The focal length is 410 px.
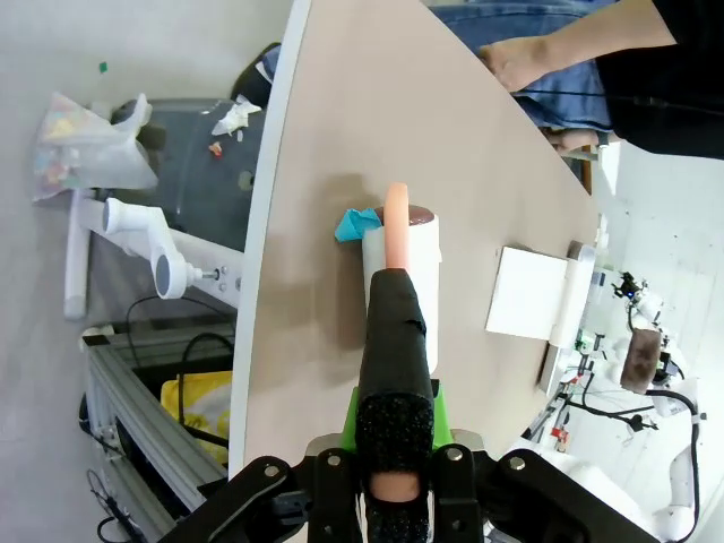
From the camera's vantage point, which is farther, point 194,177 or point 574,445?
point 574,445

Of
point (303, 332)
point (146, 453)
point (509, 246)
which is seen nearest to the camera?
point (303, 332)

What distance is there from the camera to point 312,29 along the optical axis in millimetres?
184

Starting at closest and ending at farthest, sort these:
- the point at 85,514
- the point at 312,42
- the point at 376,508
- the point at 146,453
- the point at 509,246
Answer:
the point at 376,508 < the point at 312,42 < the point at 509,246 < the point at 146,453 < the point at 85,514

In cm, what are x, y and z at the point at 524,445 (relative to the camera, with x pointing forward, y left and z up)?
(103.9, -46.1, -47.5)

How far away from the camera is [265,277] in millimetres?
203

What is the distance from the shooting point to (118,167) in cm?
66.1

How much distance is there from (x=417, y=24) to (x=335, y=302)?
200 millimetres

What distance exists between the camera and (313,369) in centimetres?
24.8

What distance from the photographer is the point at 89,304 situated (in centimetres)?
83.4

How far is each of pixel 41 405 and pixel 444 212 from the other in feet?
3.36

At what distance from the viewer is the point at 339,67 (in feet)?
0.68

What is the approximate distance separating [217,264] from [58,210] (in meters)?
0.68

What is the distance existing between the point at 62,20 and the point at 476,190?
3.103 feet

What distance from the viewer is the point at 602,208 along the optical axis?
11.201ft

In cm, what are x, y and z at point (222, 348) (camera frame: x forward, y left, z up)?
(102.4, 36.6, -18.6)

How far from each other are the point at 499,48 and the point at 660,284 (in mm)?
3609

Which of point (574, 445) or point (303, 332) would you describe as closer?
point (303, 332)

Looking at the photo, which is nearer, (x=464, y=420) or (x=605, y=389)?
(x=464, y=420)

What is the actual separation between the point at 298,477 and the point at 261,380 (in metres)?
0.13

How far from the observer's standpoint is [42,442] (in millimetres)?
756

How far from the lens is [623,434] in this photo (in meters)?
3.12

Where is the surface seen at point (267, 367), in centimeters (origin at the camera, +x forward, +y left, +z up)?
(21.8, 5.2, -4.9)
